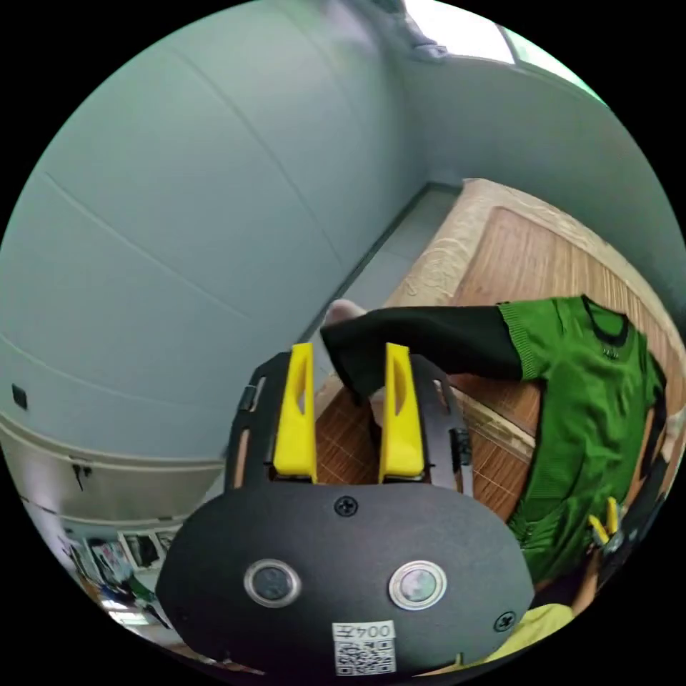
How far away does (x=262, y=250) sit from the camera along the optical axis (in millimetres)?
740

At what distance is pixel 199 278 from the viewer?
60.0cm

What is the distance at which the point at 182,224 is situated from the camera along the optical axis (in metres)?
0.441

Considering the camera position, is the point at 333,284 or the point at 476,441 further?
the point at 333,284

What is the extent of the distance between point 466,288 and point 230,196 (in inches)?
31.40

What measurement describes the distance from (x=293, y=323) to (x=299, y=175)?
0.767 metres

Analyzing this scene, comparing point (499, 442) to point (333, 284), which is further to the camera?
point (333, 284)

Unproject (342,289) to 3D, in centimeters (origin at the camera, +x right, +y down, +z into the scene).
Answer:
(-2.1, -39.3, 127.8)

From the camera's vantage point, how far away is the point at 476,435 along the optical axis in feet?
1.181

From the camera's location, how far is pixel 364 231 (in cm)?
111.4

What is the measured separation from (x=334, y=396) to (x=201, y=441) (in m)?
1.150

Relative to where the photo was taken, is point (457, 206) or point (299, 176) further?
point (299, 176)

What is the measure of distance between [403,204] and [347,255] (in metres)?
0.637

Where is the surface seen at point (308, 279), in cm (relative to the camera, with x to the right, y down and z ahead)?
(-20.2, -38.2, 103.4)

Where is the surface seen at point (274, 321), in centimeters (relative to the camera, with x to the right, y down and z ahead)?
(-37.9, -15.3, 101.8)

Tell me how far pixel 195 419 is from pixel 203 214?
3.330 ft

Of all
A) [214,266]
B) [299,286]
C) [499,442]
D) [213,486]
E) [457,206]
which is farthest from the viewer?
[213,486]

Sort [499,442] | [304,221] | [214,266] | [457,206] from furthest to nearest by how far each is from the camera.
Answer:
[304,221] > [214,266] > [457,206] > [499,442]

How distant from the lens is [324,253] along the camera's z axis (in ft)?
3.290

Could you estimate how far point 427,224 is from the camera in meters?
1.194

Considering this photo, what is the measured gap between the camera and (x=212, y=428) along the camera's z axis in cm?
105.3

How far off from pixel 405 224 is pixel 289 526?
63.57 inches

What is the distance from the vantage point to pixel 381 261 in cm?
124.9
